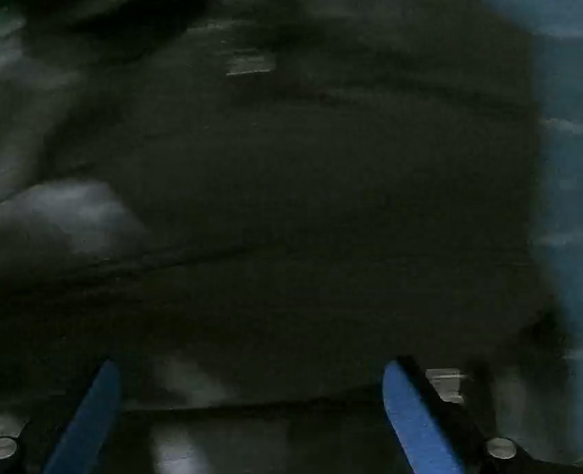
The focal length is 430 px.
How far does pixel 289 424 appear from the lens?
0.141 metres

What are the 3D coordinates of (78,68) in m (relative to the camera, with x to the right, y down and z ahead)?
(-0.094, -0.077, 0.161)

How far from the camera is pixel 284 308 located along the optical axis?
0.481ft

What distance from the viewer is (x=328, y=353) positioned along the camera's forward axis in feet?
0.473

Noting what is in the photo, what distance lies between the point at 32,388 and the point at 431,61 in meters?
0.220

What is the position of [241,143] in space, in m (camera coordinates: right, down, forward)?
(-0.018, -0.035, 0.153)

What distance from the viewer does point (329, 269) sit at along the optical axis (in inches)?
5.79

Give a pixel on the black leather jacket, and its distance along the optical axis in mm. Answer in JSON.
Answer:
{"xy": [253, 168], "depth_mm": 152}

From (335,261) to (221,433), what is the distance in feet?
0.249

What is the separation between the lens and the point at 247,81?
0.510 ft

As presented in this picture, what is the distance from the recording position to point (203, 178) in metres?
0.153

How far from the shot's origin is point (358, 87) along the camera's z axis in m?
0.154

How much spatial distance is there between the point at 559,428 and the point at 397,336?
0.290 ft

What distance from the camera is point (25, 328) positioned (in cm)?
15.1

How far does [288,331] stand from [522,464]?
0.308 feet
